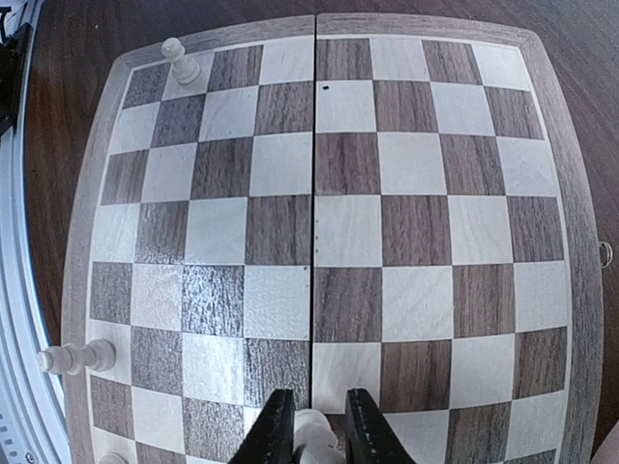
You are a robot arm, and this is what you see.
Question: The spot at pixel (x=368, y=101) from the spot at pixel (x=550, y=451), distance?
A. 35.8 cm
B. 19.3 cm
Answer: B

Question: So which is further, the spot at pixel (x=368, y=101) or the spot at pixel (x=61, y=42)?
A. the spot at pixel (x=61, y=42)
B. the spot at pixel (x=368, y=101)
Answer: A

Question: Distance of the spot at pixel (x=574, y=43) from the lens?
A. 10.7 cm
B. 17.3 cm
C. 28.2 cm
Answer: B

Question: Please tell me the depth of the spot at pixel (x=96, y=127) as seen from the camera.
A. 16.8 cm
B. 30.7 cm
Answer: A

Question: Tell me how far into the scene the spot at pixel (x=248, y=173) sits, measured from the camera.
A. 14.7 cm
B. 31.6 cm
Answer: A

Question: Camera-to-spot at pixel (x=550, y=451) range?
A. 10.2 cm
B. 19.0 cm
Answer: A

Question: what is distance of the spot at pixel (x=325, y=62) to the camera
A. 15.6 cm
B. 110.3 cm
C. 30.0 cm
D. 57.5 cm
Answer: A

